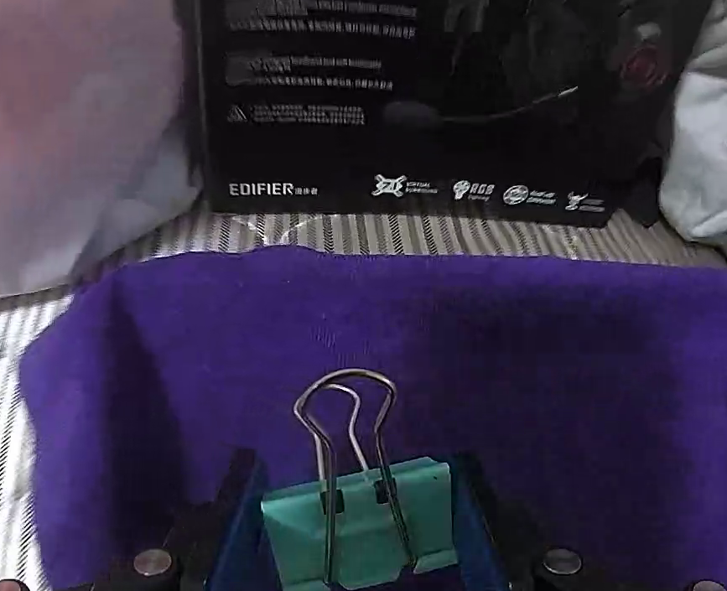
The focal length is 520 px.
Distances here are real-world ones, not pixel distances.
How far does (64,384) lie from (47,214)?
6.7 centimetres

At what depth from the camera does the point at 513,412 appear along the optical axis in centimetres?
17.6

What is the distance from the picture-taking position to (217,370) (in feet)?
0.53

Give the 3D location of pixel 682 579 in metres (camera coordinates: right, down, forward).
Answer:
(0.116, 0.099, 0.138)

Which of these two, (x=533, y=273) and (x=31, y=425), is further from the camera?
(x=533, y=273)

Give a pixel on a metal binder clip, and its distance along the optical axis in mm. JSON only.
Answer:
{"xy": [360, 531], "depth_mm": 101}

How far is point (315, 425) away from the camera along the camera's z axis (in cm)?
15.8

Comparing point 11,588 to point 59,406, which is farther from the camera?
point 59,406

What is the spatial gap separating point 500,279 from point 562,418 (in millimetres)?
57

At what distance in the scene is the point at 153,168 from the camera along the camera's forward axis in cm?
19.7

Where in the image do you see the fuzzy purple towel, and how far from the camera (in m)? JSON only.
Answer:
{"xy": [573, 355], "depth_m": 0.193}

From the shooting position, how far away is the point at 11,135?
121mm

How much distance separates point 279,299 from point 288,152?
0.08 m

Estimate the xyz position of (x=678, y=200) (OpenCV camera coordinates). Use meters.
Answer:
(0.178, -0.057, 0.250)

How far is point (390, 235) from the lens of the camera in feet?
0.78

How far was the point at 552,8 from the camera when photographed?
0.17 meters

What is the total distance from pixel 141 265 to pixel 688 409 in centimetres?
22.2

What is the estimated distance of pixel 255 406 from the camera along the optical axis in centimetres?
16.3

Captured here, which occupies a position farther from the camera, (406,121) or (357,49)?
(406,121)
